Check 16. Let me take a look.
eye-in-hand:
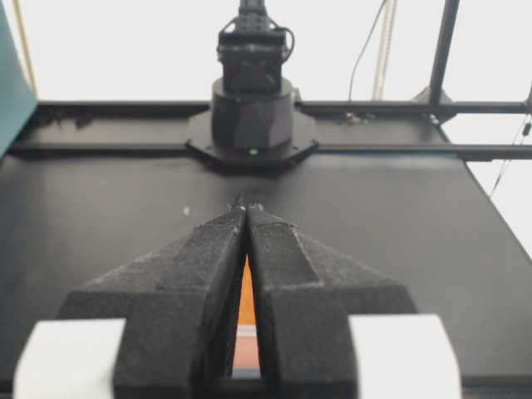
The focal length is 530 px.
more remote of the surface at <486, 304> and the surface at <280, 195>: the surface at <280, 195>
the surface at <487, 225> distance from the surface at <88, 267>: 40 cm
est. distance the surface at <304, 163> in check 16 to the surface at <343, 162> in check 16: 5 cm
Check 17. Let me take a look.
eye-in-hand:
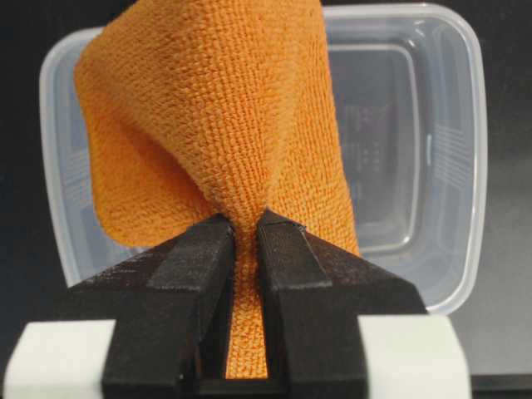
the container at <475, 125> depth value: 24 cm
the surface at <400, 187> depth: 31 cm
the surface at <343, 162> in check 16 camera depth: 68 cm
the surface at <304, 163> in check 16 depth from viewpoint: 67 cm
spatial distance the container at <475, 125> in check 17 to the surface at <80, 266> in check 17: 21 cm
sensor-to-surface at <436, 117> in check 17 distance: 29 cm
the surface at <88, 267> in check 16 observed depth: 48 cm
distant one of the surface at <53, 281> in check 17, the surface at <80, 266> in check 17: the surface at <53, 281> in check 17
